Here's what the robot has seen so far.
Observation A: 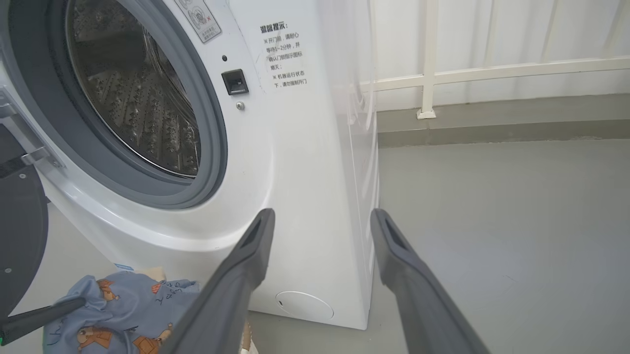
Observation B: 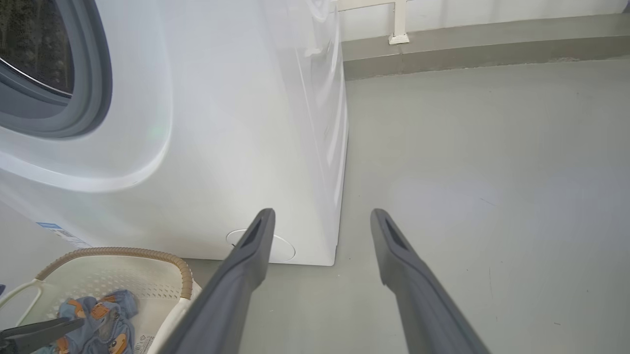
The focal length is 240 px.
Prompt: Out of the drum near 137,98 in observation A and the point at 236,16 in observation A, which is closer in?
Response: Should be the point at 236,16 in observation A.

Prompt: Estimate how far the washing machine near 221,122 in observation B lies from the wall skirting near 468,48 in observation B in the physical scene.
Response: My estimate is 82.1 centimeters.

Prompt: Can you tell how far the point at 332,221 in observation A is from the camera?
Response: 25.9 centimeters from the camera.

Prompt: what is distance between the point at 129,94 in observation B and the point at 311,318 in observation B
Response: Best guess: 33.2 centimeters.

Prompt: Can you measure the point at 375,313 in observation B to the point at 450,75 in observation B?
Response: Estimated: 72.6 centimeters.

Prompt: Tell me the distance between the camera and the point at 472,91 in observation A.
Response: It's about 89.0 centimeters away.

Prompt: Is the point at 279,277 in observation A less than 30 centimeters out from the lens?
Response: No

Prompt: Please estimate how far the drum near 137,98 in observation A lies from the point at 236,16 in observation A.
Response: Around 46.3 centimeters.

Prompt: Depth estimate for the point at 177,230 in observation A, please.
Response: About 39.4 centimeters from the camera.

